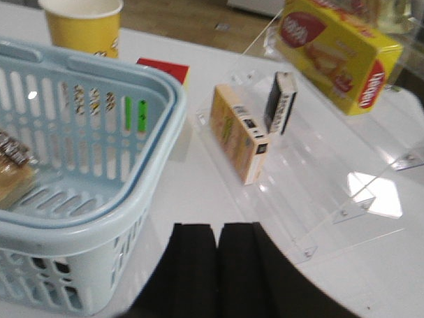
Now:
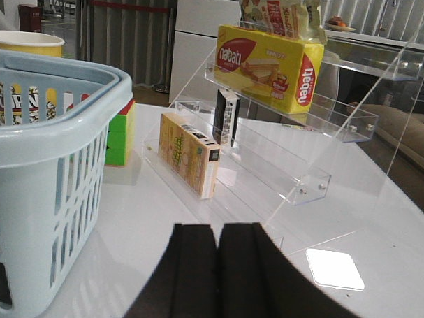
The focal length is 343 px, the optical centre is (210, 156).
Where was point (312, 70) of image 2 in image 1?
[383, 74]
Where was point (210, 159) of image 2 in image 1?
[257, 152]
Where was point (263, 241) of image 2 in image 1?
on the gripper
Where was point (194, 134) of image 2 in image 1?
[245, 121]
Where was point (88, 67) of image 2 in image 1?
[145, 74]
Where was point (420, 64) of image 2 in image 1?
out of view
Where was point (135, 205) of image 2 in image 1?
[184, 187]
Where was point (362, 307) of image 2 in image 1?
out of view
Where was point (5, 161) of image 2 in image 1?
[78, 250]
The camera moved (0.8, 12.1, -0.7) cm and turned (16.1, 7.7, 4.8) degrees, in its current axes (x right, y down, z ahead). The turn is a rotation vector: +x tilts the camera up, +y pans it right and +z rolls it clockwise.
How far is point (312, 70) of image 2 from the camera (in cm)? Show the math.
In image 1: (383, 74)
Lens distortion: small
With the camera's turn undone = (383, 74) rotated by (-16.1, -7.7, -4.8) degrees = (321, 163)
Shift in y = 163 − 70 = 93 px
Pixels from centre = 163 − 156 = 7 px
Depth = (focal length × move down − pixels from centre × move ahead) / shift = (343 × 12.1 − 7 × (-0.7)) / 93 = (4150.3 − (-4.9)) / 93 = 4155.2 / 93 = 44.7 cm
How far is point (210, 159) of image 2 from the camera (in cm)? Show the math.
In image 1: (257, 152)
Lens distortion: small
With the camera's turn undone = (257, 152) rotated by (-16.1, -7.7, -4.8) degrees = (215, 248)
Shift in y = 248 − 159 = 89 px
Pixels from centre = 248 − 156 = 92 px
Depth = (focal length × move down − pixels from centre × move ahead) / shift = (343 × 12.1 − 92 × (-0.7)) / 89 = (4150.3 − (-64.4)) / 89 = 4214.7 / 89 = 47.4 cm
